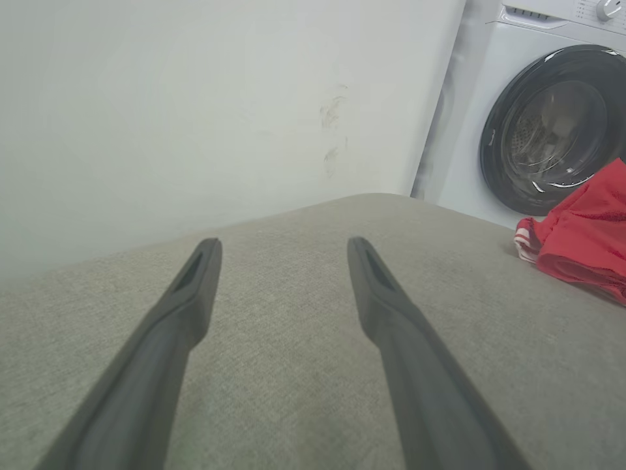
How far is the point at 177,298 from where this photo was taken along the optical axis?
0.260 ft

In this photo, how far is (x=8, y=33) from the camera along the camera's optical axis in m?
0.275

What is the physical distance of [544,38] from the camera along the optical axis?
2.601 feet

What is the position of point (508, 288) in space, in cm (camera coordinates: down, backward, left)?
(4.7, -29.4, -17.6)

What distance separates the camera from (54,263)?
376 millimetres

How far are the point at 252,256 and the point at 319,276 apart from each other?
64 mm

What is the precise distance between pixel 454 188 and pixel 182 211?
0.850m

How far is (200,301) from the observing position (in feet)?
0.272

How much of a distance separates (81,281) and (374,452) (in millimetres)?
223

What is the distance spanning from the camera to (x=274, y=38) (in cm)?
50.5

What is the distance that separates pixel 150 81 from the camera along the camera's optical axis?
0.389 m

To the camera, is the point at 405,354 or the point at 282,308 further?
the point at 282,308

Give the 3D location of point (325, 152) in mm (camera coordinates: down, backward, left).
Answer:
(-184, -701, -29)

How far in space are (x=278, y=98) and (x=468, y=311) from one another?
463 mm

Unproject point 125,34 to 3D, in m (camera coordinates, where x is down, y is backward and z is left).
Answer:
(-0.237, -0.350, 0.220)

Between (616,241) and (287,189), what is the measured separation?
495 millimetres

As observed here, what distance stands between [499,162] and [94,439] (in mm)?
1099

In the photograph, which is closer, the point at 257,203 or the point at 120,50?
the point at 120,50

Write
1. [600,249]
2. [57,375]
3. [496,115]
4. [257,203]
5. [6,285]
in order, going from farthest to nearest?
[496,115] > [257,203] > [600,249] > [6,285] > [57,375]

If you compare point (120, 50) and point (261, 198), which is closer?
point (120, 50)

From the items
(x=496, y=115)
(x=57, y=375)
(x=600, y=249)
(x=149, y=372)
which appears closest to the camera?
(x=149, y=372)

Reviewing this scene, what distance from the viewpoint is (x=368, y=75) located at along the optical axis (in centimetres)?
71.2

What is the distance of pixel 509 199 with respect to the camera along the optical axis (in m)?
0.999
